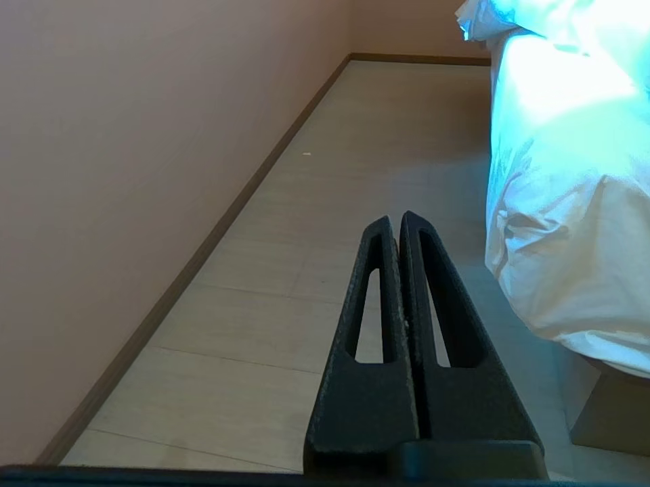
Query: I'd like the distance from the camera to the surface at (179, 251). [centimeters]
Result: 116.1 cm
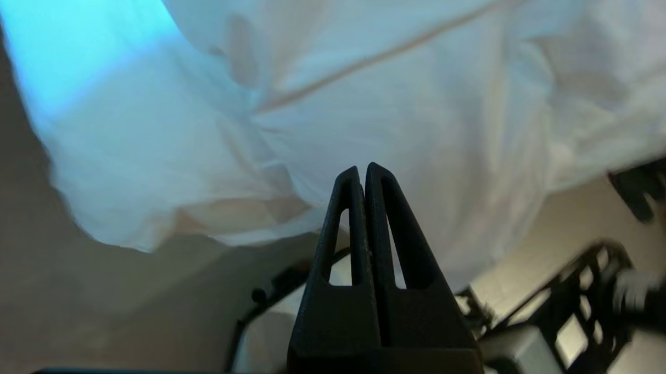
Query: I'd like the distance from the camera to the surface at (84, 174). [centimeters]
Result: 30.0 cm
